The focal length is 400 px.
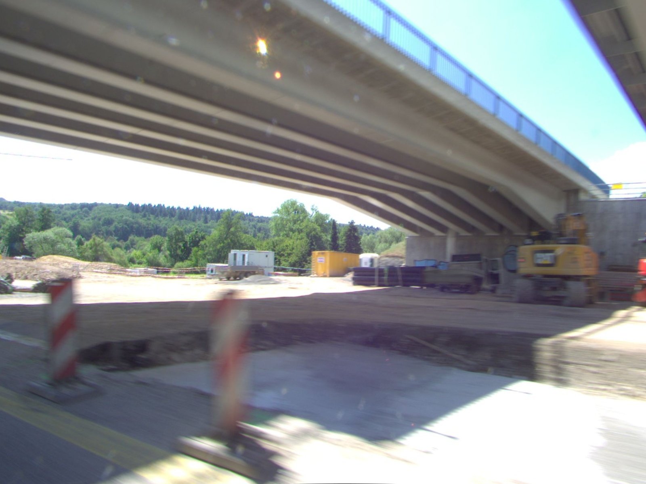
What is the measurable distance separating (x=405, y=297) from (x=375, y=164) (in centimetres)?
705

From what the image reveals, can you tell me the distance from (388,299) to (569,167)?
43.6ft

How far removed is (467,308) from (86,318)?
12.9 m

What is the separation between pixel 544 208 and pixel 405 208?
8.45 meters

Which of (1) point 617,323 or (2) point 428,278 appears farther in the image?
(2) point 428,278

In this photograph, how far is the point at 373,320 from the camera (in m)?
11.4

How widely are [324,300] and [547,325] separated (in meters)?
9.83

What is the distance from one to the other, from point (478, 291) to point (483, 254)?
4.87 meters

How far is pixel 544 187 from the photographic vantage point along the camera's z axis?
23496 mm

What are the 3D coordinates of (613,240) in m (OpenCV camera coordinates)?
(17.98, -0.06, 23.65)

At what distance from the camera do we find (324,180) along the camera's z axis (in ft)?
70.6

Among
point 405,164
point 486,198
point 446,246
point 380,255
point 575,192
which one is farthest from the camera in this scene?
point 380,255

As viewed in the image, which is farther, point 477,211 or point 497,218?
point 477,211

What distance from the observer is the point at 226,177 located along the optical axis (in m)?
19.8

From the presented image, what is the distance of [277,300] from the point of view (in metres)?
17.6

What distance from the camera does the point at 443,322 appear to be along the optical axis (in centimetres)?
1121

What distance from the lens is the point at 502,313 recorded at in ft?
46.0

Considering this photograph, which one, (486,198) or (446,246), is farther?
(446,246)

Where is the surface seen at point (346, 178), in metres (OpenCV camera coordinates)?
(1.21, -3.08, 20.12)

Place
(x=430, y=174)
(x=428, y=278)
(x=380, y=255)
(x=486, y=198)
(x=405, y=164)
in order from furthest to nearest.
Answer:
1. (x=380, y=255)
2. (x=486, y=198)
3. (x=428, y=278)
4. (x=430, y=174)
5. (x=405, y=164)

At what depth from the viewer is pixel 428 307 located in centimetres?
1597

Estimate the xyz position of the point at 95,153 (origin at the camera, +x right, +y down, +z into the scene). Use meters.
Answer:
(-9.04, -3.40, 16.32)

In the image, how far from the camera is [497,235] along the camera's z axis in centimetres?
2744
